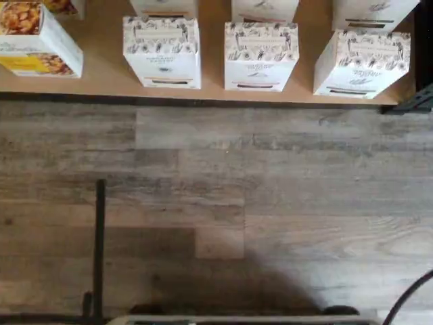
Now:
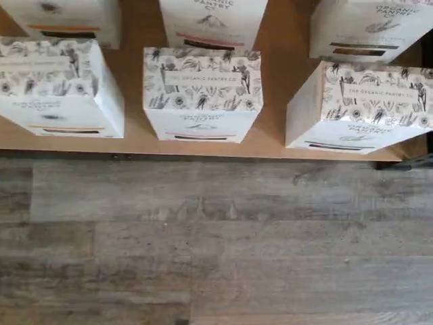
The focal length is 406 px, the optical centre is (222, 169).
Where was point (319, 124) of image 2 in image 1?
[335, 70]
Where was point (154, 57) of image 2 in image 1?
[231, 28]
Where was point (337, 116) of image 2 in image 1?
[346, 63]
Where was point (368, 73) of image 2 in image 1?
[366, 36]
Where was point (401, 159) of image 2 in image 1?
[397, 103]
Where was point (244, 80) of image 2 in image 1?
[287, 41]
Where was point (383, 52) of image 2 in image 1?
[384, 25]
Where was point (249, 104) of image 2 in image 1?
[290, 56]
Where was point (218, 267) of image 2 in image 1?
[264, 182]
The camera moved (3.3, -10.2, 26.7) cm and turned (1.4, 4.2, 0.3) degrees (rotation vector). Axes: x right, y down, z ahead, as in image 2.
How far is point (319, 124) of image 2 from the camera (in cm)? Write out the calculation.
Same point in image 1: (335, 70)
Lens distortion: small
Without the rotation = (335, 70) rotated by (-1.4, -4.2, -0.3) degrees = (303, 82)
Parallax in y = 82 − 124 = -42 px
Pixels from centre = 82 − 169 = -87 px
Depth = (focal length × move down − pixels from centre × move ahead) / parallax = (406 × (-10.2) − (-87) × 26.7) / (-42) = (-4141.2 − (-2322.9)) / (-42) = -1818.3 / (-42) = 43.3 cm
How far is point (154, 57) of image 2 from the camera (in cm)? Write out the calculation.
Same point in image 1: (231, 28)
Lens distortion: small
Without the rotation = (231, 28) rotated by (-1.4, -4.2, -0.3) degrees = (201, 39)
Parallax in x = 201 − 154 = 47 px
Pixels from centre = 201 − 222 = -21 px
Depth = (focal length × move right − pixels from centre × move ahead) / parallax = (406 × 3.3 − (-21) × 26.7) / 47 = (1339.8 − (-560.7)) / 47 = 1900.5 / 47 = 40.4 cm
